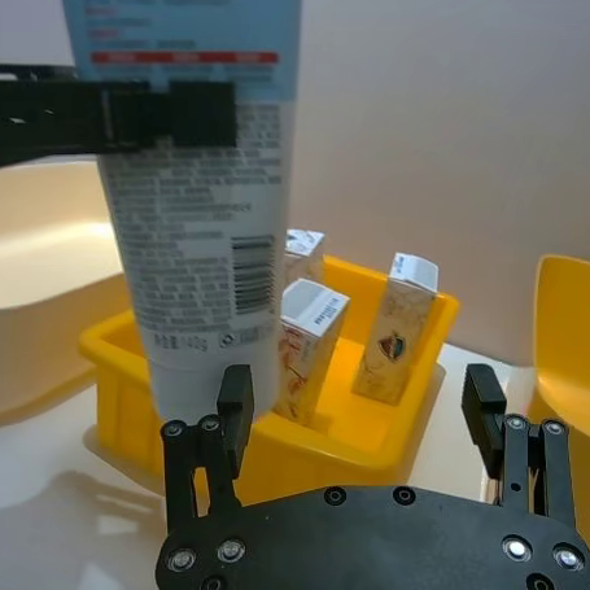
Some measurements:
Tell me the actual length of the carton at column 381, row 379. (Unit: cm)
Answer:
11.0 cm
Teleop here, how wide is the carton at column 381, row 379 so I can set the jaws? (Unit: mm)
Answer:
34 mm
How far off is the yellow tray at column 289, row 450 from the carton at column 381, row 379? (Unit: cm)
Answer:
16.2 cm
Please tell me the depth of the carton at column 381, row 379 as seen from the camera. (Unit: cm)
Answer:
37.9 cm
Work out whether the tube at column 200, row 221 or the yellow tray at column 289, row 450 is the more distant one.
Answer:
the yellow tray
